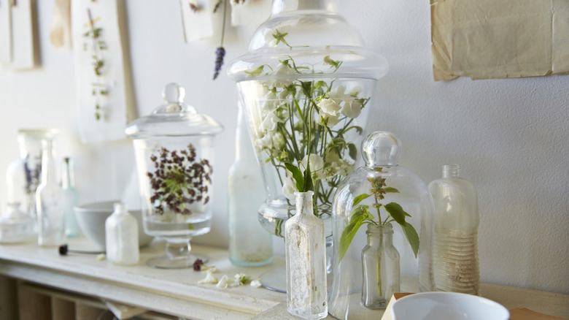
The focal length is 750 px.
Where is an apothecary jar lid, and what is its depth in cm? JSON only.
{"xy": [173, 118], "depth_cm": 119.2}
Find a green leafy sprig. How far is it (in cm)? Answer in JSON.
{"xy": [96, 63], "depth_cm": 145.6}
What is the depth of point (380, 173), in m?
0.923
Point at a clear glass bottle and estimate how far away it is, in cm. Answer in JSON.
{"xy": [246, 204], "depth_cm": 118.5}
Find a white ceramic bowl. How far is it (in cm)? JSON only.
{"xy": [98, 220], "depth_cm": 127.6}
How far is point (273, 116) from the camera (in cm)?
102.1
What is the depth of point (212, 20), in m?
1.281
